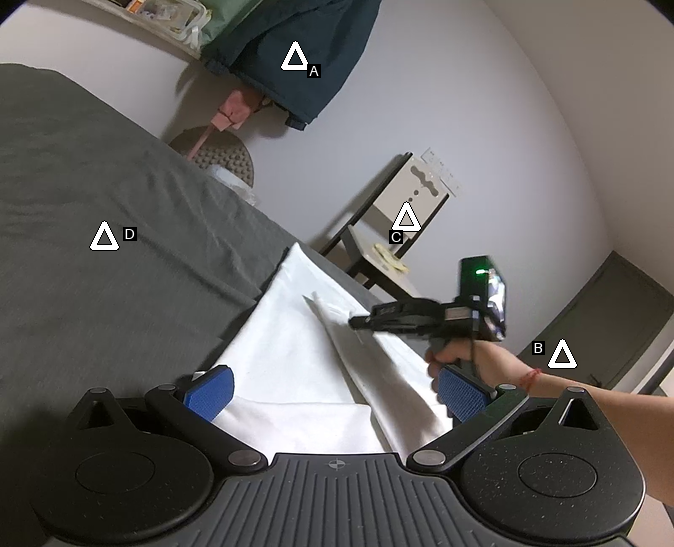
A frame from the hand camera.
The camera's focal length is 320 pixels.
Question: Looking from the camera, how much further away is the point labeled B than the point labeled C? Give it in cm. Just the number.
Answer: 45.5

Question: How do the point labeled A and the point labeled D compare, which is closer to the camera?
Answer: point labeled D

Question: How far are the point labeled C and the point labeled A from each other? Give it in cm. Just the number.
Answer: 97.6

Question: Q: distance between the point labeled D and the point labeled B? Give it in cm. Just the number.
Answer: 277.2

